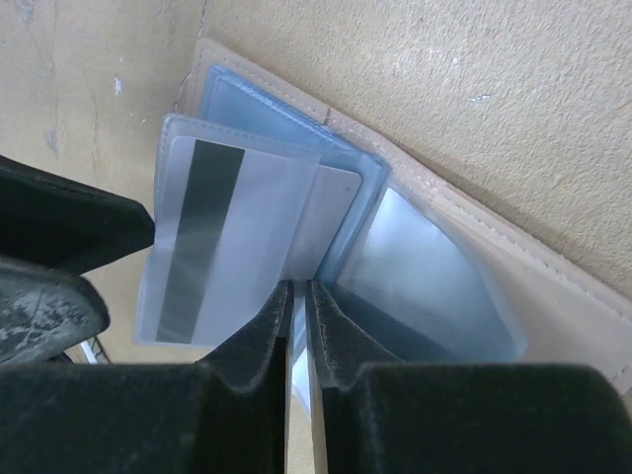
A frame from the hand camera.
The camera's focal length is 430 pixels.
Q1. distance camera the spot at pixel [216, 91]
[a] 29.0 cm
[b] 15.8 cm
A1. [b]

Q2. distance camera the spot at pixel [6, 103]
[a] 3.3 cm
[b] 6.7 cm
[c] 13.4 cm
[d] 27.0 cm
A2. [d]

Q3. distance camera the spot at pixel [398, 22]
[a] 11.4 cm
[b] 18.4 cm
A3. [a]

